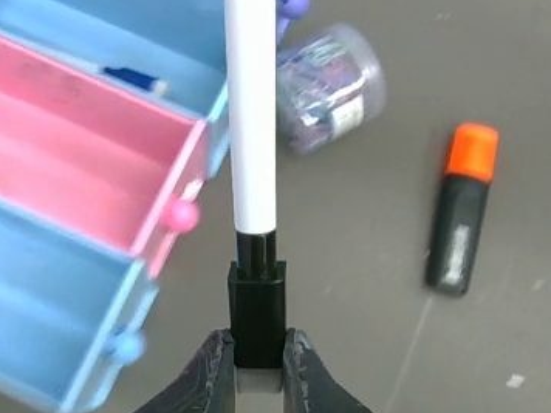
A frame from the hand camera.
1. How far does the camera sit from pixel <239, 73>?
117 millimetres
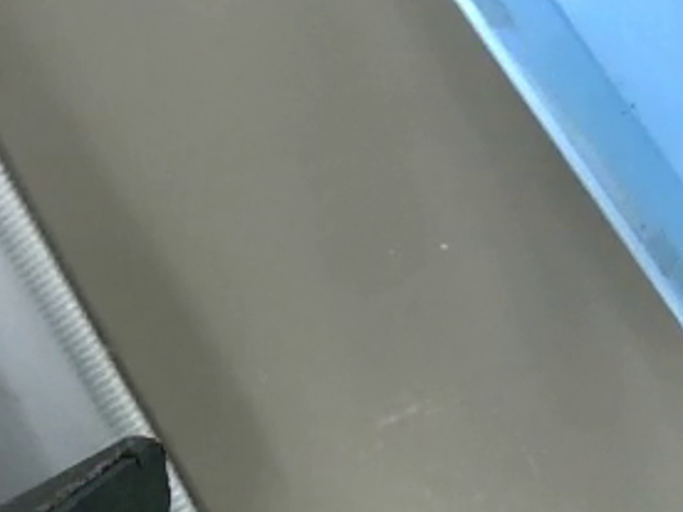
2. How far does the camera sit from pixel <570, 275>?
232 millimetres
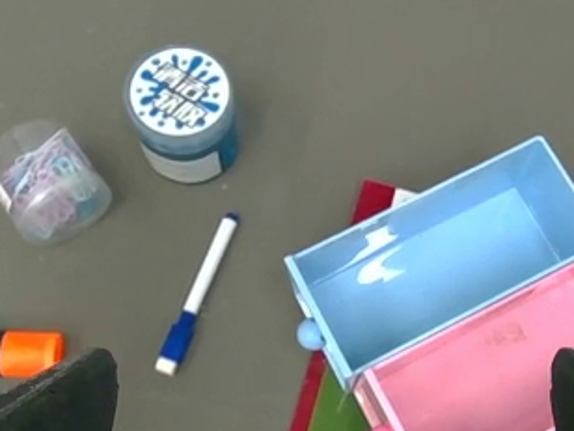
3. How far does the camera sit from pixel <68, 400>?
124 millimetres
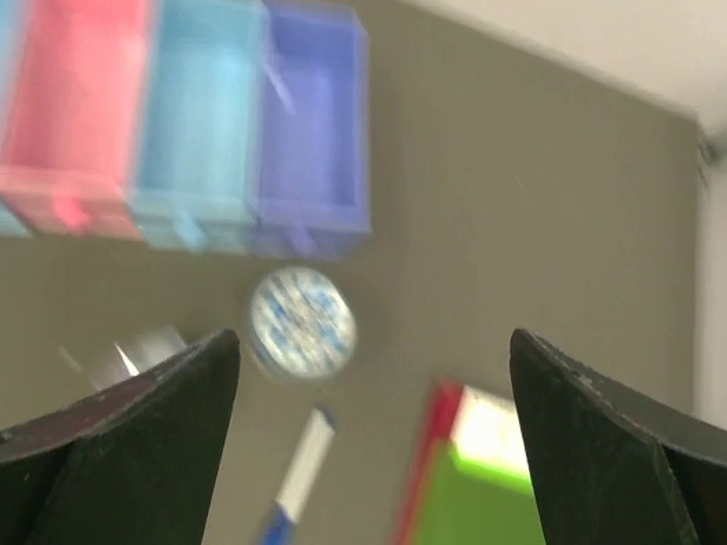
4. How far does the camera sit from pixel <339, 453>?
394 millimetres
